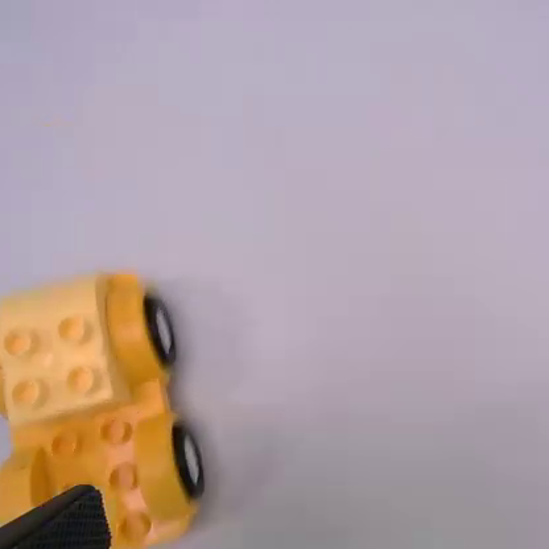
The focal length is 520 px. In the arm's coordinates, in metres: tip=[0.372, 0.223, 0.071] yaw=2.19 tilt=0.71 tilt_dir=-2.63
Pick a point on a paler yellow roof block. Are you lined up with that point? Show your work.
Paler yellow roof block: pixel (58, 350)
Where the gripper would land, going straight down: (328, 483)
Gap right in the picture: about -0.087 m
Gap up in the picture: about 0.042 m
Picture right, in the arm's axes = (cos(yaw), sin(yaw)) = (cos(2.19), sin(2.19)) = (-0.580, 0.814)
Picture up, in the arm's axes = (-sin(yaw), cos(yaw)) = (-0.814, -0.580)
Move = gap right * picture right + gap up * picture up = -0.087 * (-0.580, 0.814) + 0.042 * (-0.814, -0.580) = (0.016, -0.095) m
New position = tip + move = (0.372, 0.223) + (0.016, -0.095) = (0.388, 0.128) m
Distance to move = sqrt(0.016^2 + (-0.095)^2) = 0.096 m
Lined up (within 0.02 m)? 0.096 >= 0.02, so no
